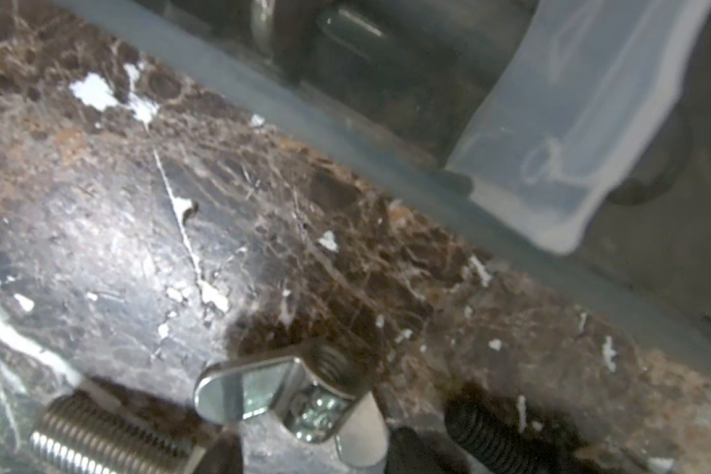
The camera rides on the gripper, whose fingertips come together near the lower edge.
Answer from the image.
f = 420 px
Relative to my fingers, the black screw near (x=503, y=453) is on my right.
In the pointing direction, the distance still to close between the jaws and the silver wing nut near (x=287, y=400) is 0.8 centimetres.
The approach depth from the fingertips to the black screw near (x=503, y=453) is about 0.6 centimetres.
The sideways correction needed to align the end effector with the silver wing nut near (x=287, y=400) is 0.7 centimetres left.
